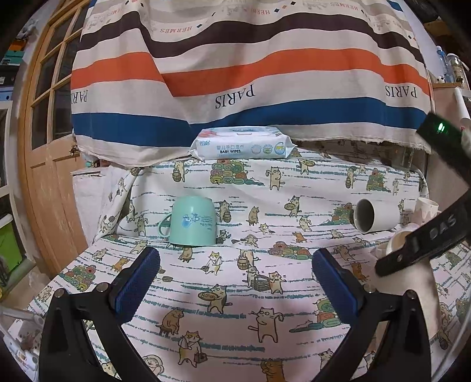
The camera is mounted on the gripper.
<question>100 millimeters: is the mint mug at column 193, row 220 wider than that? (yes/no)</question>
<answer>No.</answer>
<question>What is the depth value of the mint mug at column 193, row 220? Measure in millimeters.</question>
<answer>About 309 millimeters.</answer>
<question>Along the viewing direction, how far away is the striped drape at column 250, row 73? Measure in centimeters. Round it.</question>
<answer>About 38 centimeters.</answer>
